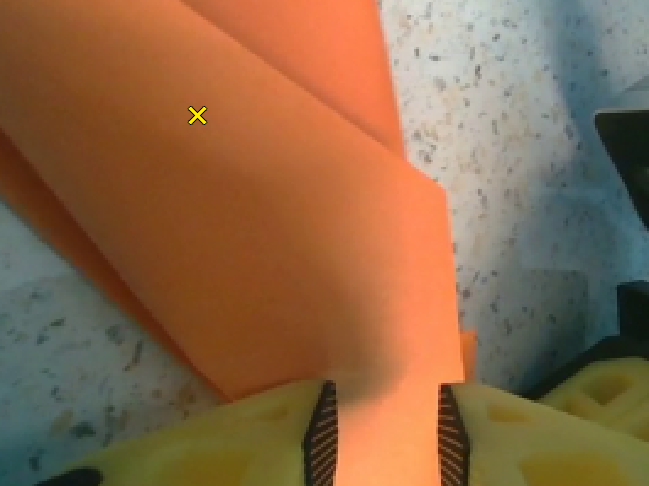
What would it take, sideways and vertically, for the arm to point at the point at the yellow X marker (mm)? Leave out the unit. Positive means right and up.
(-26, 46)
